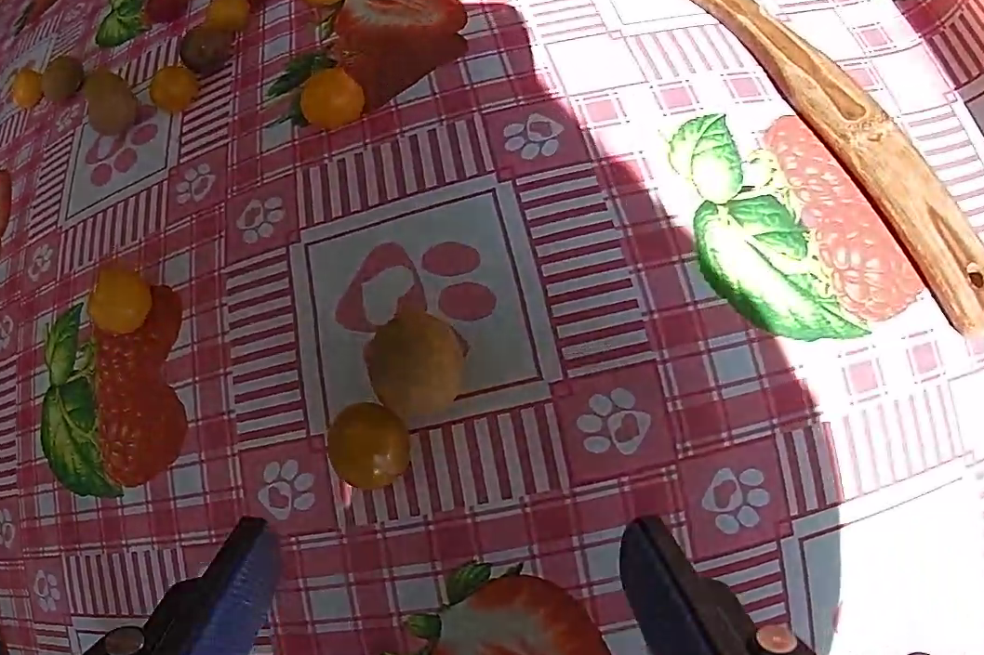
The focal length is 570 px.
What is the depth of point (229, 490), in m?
0.17
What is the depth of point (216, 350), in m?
0.18
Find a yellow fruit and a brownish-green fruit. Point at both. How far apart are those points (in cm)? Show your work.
Yellow fruit: at (368, 445), depth ≈ 14.6 cm
Brownish-green fruit: at (417, 361), depth ≈ 14.4 cm
Offset in the image plane ≈ 2.5 cm
Depth offset = 14.6 - 14.4 = 0.2 cm
Straight-line distance = sqrt(offset in the image plane^2 + depth offset^2) = sqrt(2.5^2 + 0.2^2) = 2.5 cm
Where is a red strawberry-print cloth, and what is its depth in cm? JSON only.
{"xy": [555, 246], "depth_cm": 16.1}
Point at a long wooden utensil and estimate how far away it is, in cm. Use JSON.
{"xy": [787, 52], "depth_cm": 14.8}
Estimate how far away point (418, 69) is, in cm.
18.6
